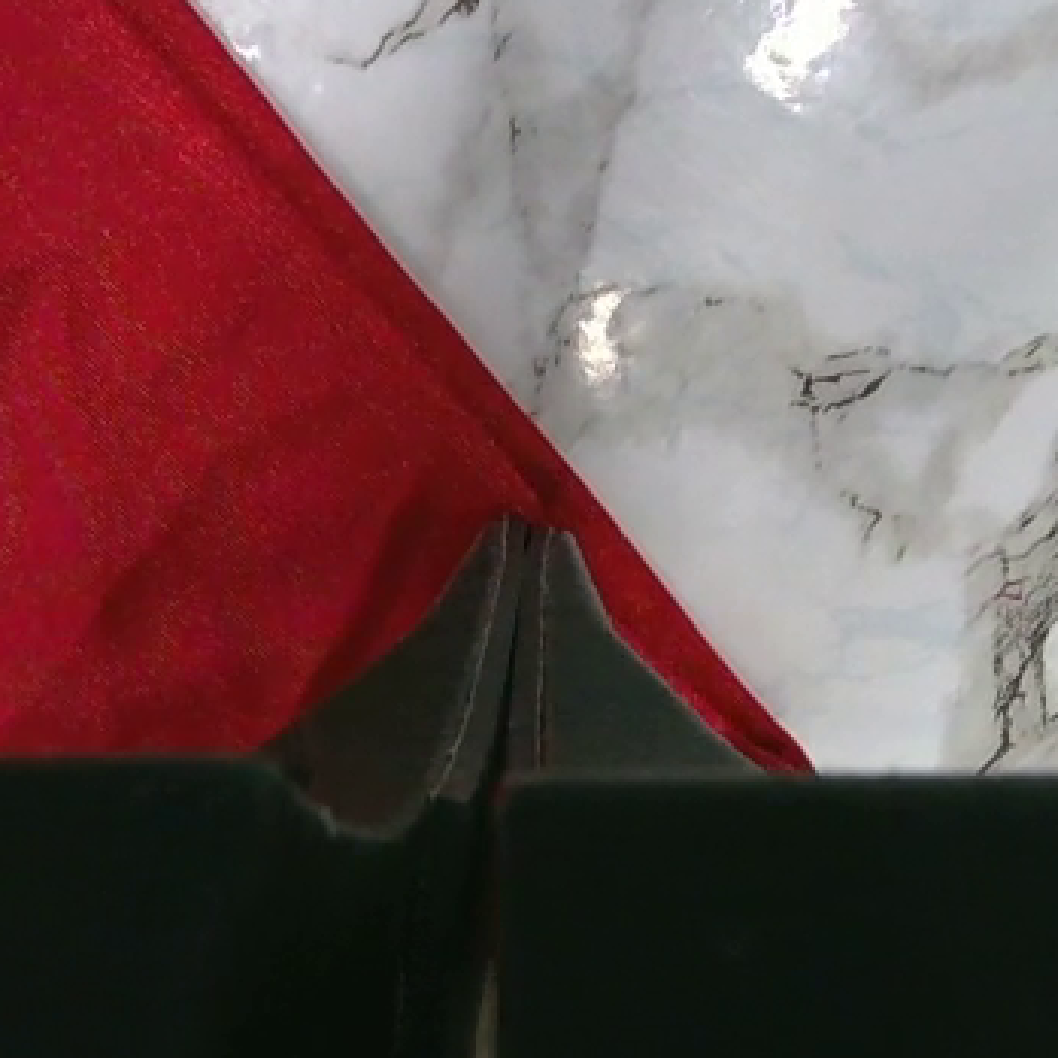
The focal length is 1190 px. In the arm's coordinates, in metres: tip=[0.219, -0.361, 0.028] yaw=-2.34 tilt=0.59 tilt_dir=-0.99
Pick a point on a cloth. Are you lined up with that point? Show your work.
Cloth: at (37, 425)
Where the gripper would land: (524, 533)
Error right in the image ≈ -0.058 m
Error up in the image ≈ 0.019 m
Image right, in the arm's axes = (cos(yaw), sin(yaw)) = (cos(-2.34), sin(-2.34)) = (-0.696, -0.718)
Image up, in the arm's axes = (-sin(yaw), cos(yaw)) = (0.718, -0.696)
Move = error right * image right + error up * image up = -0.058 * (-0.696, -0.718) + 0.019 * (0.718, -0.696) = (0.054, 0.028) m
New position = tip + move = (0.219, -0.361) + (0.054, 0.028) = (0.273, -0.333) m
Distance to move = sqrt(0.054^2 + 0.028^2) = 0.061 m
Lined up (within 0.02 m)? 0.061 >= 0.02, so no
